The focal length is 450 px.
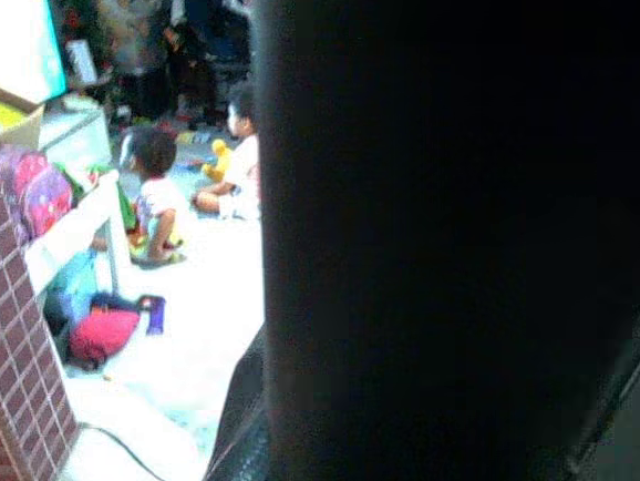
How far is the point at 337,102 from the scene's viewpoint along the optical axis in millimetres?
62

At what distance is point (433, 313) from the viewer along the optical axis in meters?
0.065

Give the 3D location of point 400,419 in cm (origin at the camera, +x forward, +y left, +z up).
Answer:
(7.0, -1.2, -2.8)

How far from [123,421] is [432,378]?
1.109m

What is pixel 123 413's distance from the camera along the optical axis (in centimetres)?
101.7

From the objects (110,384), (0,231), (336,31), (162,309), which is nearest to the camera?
(336,31)

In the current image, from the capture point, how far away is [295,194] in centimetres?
6.3

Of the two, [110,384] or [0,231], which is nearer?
[0,231]

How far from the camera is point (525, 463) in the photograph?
0.067m

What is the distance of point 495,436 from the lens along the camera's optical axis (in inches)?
2.62

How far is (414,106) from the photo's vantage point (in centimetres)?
6.1

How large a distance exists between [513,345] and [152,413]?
1.113m

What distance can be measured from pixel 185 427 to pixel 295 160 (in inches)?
42.33

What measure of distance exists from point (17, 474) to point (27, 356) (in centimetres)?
20.4

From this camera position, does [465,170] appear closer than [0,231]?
Yes

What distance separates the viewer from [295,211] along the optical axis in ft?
0.209

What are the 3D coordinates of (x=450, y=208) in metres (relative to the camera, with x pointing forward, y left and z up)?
(0.062, -0.018, 0.004)

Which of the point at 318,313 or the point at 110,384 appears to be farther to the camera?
the point at 110,384

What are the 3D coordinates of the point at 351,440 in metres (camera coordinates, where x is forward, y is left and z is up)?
(0.072, -0.005, -0.032)

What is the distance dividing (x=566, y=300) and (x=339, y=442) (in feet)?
0.133

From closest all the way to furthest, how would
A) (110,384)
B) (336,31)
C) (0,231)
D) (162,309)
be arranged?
(336,31) < (0,231) < (110,384) < (162,309)

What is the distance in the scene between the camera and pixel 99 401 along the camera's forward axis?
3.416ft

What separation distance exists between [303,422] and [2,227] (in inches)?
30.90
